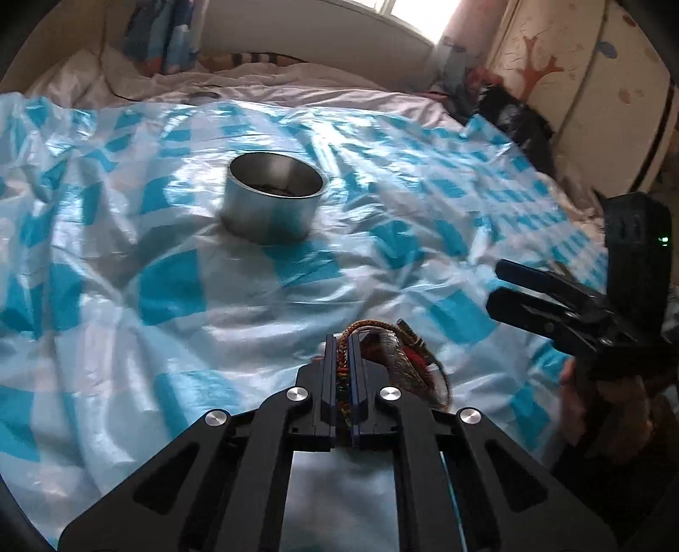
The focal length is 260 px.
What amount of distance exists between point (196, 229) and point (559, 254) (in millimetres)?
659

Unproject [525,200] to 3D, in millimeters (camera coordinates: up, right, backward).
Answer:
(223, 550, -599)

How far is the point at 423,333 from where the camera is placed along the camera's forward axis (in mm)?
206

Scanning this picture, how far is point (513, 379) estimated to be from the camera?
0.166 meters

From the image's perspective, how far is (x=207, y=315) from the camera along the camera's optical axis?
0.549 ft

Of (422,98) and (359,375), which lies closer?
(359,375)

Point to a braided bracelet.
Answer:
(345, 353)

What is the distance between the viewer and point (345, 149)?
410 millimetres

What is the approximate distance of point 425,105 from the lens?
2.780 feet

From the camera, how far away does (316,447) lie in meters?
0.063

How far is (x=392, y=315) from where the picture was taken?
0.211m

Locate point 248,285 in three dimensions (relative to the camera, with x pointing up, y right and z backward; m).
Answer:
(-0.007, -0.066, -0.187)

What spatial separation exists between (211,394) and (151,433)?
4.5 centimetres

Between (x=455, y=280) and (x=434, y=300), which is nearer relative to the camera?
(x=434, y=300)

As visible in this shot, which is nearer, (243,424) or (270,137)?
(243,424)

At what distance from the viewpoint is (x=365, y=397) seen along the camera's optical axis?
7.8 centimetres

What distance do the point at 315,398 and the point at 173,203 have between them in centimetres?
22.9

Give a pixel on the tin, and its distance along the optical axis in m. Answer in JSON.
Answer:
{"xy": [274, 198], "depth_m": 0.199}

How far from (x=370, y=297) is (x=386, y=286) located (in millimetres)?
24
